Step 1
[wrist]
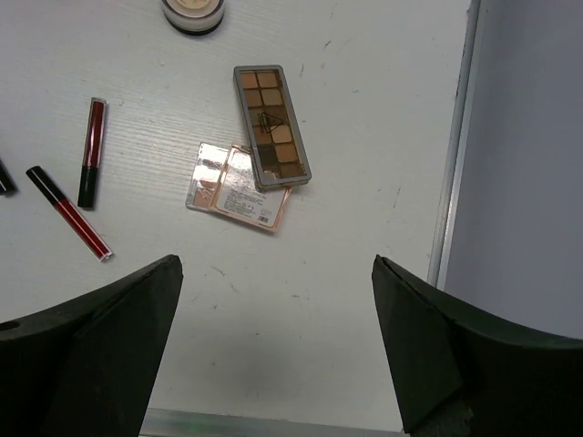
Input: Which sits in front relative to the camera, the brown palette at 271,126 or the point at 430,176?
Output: The brown palette at 271,126.
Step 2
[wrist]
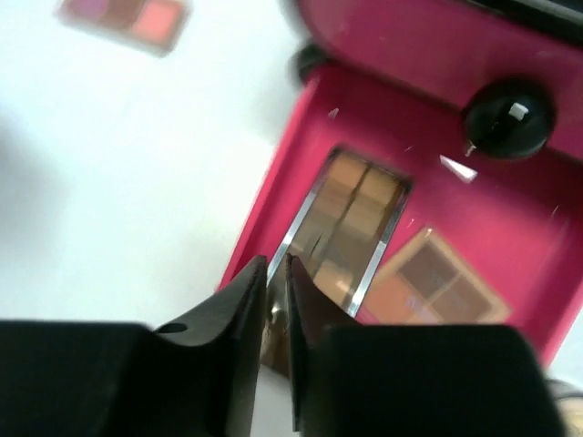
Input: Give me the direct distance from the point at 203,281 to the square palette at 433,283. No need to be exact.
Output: Around 168 mm.
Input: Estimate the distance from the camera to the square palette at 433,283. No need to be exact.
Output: Around 210 mm.
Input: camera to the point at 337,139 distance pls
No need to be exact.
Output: Around 216 mm.
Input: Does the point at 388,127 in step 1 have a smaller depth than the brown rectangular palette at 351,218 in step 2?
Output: No.
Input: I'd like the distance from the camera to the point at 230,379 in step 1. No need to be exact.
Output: Around 360 mm.
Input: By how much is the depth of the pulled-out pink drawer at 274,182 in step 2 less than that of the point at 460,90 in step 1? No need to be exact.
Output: 227 mm.
